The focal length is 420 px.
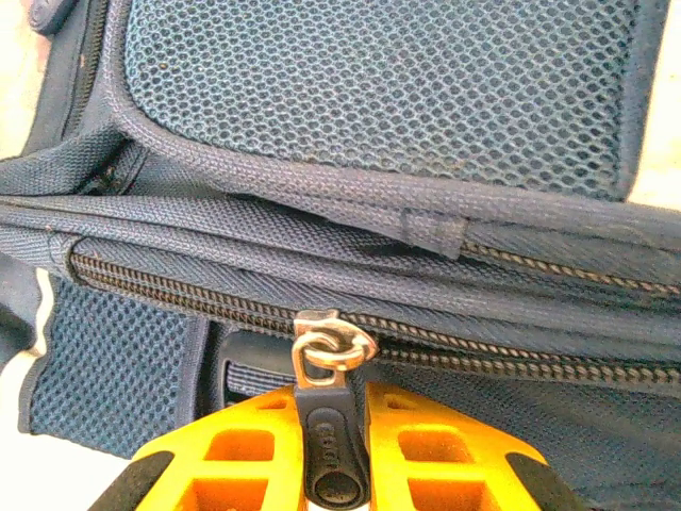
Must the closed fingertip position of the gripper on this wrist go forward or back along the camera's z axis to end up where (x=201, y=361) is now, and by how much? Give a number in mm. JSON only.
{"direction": "forward", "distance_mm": 24}

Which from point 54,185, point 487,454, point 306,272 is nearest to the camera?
point 487,454

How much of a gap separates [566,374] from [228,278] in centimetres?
6.9

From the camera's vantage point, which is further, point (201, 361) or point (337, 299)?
point (201, 361)

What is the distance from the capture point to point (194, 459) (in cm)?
6.2

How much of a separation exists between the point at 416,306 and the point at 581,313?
2.9 cm

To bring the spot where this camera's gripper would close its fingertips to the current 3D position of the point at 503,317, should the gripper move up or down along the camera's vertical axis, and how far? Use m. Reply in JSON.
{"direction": "up", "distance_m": 0.022}

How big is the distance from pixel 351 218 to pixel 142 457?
0.167 ft

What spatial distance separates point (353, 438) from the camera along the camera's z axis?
2.82 inches

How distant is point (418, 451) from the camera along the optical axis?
0.073 meters

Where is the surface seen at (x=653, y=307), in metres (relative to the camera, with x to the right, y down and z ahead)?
(0.056, 0.010, 0.073)

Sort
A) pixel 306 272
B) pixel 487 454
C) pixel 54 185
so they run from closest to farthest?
pixel 487 454
pixel 306 272
pixel 54 185

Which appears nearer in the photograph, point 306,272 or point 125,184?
point 306,272

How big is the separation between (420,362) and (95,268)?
7.7cm

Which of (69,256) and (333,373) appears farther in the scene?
(69,256)

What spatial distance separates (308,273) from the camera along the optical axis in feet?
0.274

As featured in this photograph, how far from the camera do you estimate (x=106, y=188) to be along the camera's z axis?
0.388 feet

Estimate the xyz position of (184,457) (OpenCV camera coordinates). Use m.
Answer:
(-0.023, 0.031, 0.063)

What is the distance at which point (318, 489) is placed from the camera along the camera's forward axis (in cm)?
7.4

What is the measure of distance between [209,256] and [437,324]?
49mm

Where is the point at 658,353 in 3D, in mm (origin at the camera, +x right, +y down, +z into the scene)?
(57, 18, 74)

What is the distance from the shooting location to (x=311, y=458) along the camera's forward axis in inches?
2.86

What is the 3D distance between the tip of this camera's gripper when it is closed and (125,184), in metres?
0.085

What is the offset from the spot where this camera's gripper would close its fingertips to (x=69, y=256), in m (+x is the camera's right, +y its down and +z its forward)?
(-0.064, -0.033, 0.005)

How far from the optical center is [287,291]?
87mm

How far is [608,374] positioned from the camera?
0.246 ft
